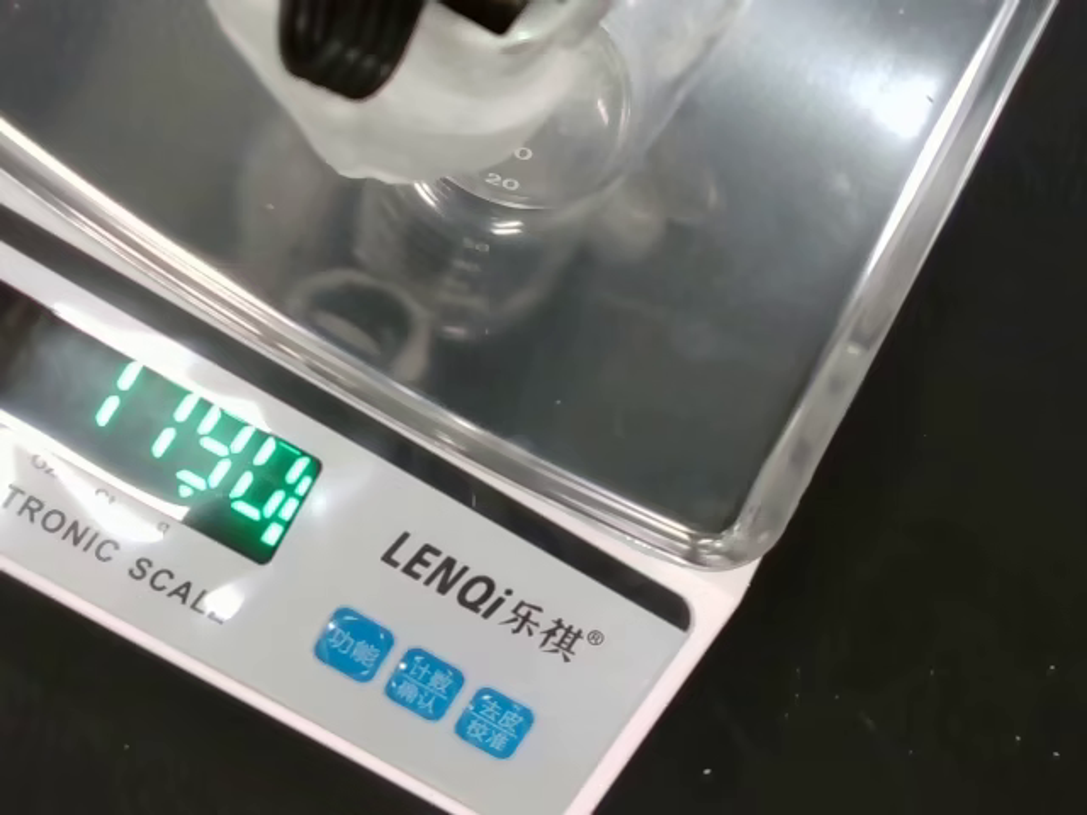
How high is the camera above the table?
Around 245 millimetres

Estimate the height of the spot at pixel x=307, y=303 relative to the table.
Around 58 millimetres

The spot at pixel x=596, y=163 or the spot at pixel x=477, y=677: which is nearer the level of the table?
The spot at pixel x=477, y=677

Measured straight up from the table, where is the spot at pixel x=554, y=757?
Around 31 millimetres

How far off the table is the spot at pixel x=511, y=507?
Around 49 millimetres

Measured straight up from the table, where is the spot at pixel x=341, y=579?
Around 34 millimetres

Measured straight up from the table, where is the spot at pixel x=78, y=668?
Around 0 millimetres

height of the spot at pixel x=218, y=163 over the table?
Around 57 millimetres

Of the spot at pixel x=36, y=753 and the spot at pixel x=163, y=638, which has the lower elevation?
The spot at pixel x=36, y=753

